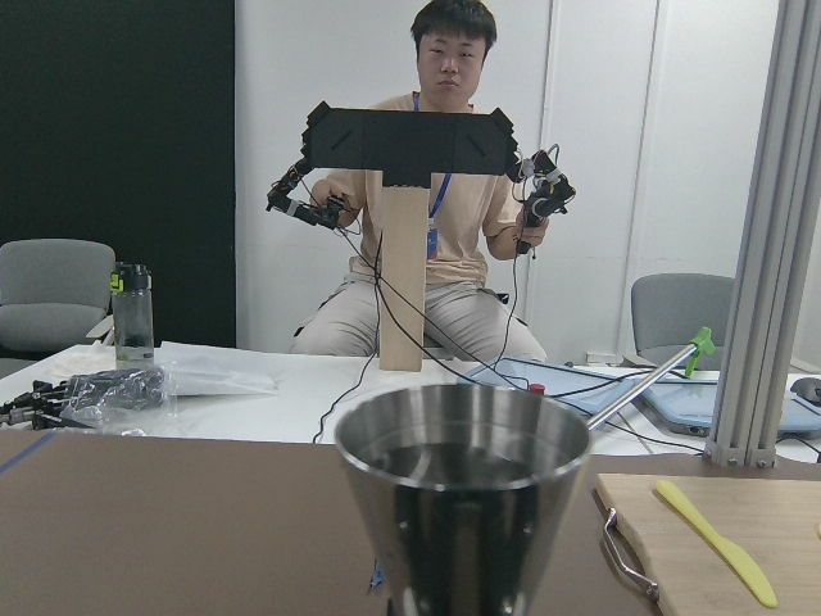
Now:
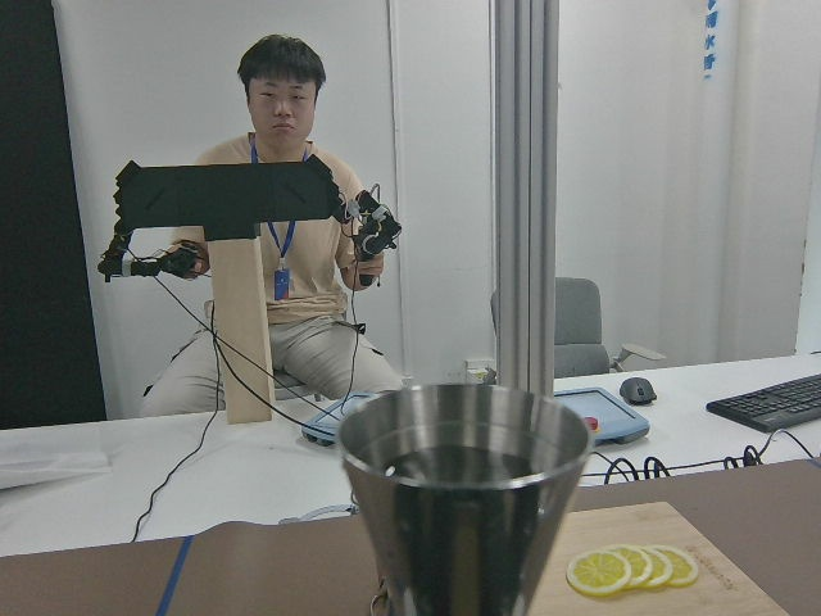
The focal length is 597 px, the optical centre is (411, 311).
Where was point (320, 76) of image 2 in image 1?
[490, 34]
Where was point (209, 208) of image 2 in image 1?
[391, 154]
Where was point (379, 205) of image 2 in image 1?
[555, 167]
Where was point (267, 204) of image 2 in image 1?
[448, 154]
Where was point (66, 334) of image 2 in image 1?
[210, 277]
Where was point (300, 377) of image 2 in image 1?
[439, 339]
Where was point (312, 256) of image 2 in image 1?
[460, 219]
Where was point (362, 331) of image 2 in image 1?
[504, 301]
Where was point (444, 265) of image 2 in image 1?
[576, 250]
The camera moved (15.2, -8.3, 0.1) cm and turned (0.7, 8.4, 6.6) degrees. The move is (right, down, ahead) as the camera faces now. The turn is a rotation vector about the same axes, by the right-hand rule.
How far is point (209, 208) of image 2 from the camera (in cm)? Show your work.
Match in image 1: (391, 154)
Lens distortion: small
Corrected for the turn = (391, 154) rotated by (-0.7, -8.4, -6.6) degrees = (285, 167)
Parallax in x = 285 - 209 = 76 px
Pixels from centre = 285 - 411 = -126 px
Depth = (focal length · move right - pixels from centre · move ahead) / parallax = (597 · 15.2 - (-126) · 0.1) / 76 = (9074.4 - (-12.6)) / 76 = 9087 / 76 = 119.6 cm
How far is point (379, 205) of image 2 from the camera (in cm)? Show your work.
Match in image 1: (555, 167)
Lens distortion: small
Corrected for the turn = (555, 167) rotated by (-0.7, -8.4, -6.6) degrees = (448, 168)
Parallax in x = 448 - 379 = 69 px
Pixels from centre = 448 - 411 = 37 px
Depth = (focal length · move right - pixels from centre · move ahead) / parallax = (597 · 15.2 - 37 · 0.1) / 69 = (9074.4 - 3.7) / 69 = 9070.7 / 69 = 131.5 cm
